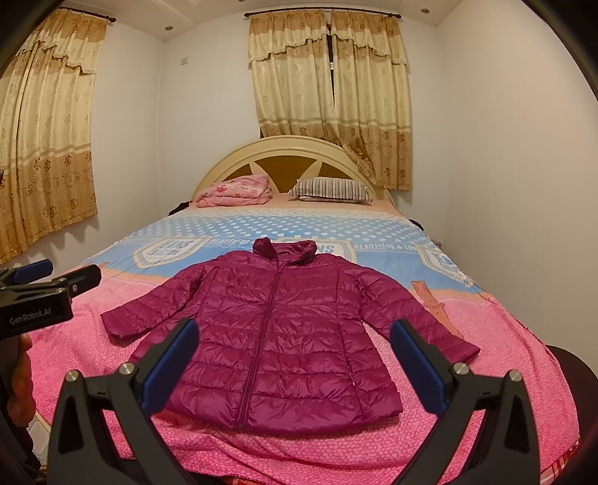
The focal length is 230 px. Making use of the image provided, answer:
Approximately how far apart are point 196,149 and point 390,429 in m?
2.469

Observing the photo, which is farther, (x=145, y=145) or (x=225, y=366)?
(x=145, y=145)

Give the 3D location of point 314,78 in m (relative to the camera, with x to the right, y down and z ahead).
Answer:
(0.193, -1.522, 1.544)

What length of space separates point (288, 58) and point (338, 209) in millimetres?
1493

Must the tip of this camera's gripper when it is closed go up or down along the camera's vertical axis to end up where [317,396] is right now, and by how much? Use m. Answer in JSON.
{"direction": "down", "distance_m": 0.173}

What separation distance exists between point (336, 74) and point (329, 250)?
1.703 metres

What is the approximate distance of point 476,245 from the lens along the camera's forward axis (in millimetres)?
1353

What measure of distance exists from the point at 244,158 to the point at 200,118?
2.254 feet

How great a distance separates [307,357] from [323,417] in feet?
0.384

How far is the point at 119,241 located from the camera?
967 mm

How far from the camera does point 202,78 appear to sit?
169.0 cm

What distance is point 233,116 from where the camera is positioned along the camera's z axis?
183.4cm

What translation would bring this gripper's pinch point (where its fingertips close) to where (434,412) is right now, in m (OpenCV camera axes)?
(0.053, 0.024, -0.071)

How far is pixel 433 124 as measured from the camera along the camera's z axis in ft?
5.005

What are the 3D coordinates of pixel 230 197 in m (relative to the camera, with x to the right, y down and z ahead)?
(-0.455, -0.416, 1.614)

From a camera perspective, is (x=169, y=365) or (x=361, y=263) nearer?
(x=169, y=365)

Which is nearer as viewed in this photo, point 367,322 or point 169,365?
point 169,365

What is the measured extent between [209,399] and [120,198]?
7.079 ft

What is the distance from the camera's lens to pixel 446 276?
2.090ft

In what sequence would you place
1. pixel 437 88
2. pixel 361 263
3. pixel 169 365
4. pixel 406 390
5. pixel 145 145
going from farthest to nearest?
pixel 145 145
pixel 437 88
pixel 361 263
pixel 406 390
pixel 169 365

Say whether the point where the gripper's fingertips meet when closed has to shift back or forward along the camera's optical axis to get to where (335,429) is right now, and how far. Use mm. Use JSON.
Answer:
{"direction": "forward", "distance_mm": 107}

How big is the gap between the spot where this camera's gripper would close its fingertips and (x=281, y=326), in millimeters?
320

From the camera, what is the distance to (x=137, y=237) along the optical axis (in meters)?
1.023

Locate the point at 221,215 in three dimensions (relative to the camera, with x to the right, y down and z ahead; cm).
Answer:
(-43.9, -24.1, 136.2)

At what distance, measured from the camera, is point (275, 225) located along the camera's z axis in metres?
1.129

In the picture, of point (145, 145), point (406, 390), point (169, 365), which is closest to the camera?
point (169, 365)

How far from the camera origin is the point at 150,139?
188.7 cm
